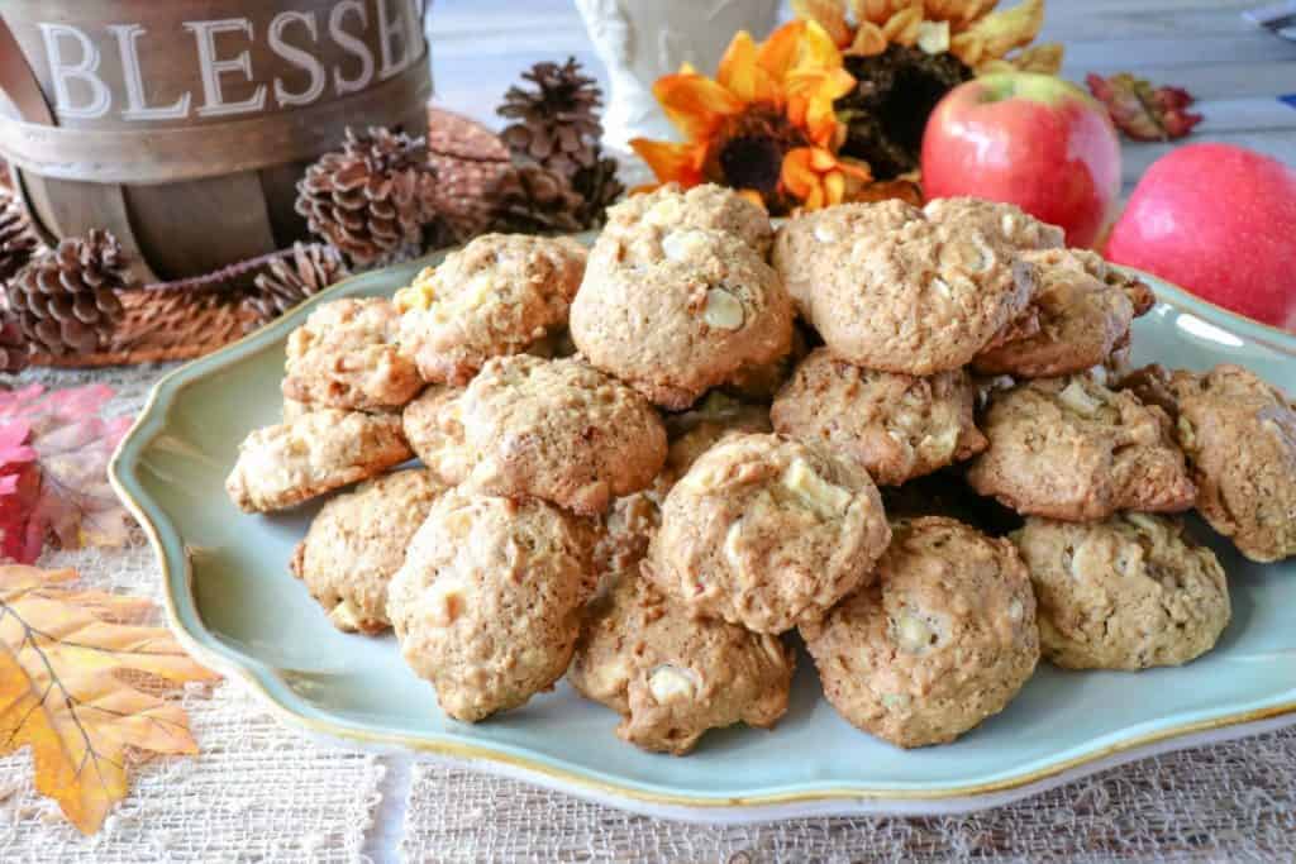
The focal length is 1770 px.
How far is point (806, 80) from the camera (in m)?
0.652
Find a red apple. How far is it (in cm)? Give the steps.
Location: (1027, 151)
Endpoints: (928, 119), (1120, 184)
Size in the image = √((1120 − 928)² + (184 − 119)²) = 203 px
Actual size ≈ 7.6 cm
Depth = focal length × actual size ÷ size in the image = 1770 × 7.6 ÷ 203 = 66.3 cm
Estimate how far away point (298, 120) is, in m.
0.624
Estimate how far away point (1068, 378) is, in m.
0.476
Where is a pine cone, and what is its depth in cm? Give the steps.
Location: (370, 195)
Endpoints: (310, 228), (428, 163)
Size in the image = √((428 − 310)² + (228 − 163)²) = 135 px
Actual size ≈ 4.8 cm
Depth = focal length × actual size ÷ size in the image = 1770 × 4.8 ÷ 135 = 62.9 cm
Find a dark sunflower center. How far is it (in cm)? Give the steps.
Location: (895, 105)
Endpoints: (861, 158), (925, 53)
Size in the image = √((925 − 861)² + (158 − 53)²) = 123 px
Actual size ≈ 4.9 cm
Depth = focal length × actual size ÷ size in the image = 1770 × 4.9 ÷ 123 = 70.5 cm
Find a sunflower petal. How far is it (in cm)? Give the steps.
Location: (695, 103)
Endpoints: (652, 90), (737, 113)
Size in the image = √((737 − 652)² + (113 − 90)²) = 88 px
Actual size ≈ 3.3 cm
Depth = focal length × actual size ÷ size in the image = 1770 × 3.3 ÷ 88 = 66.4 cm
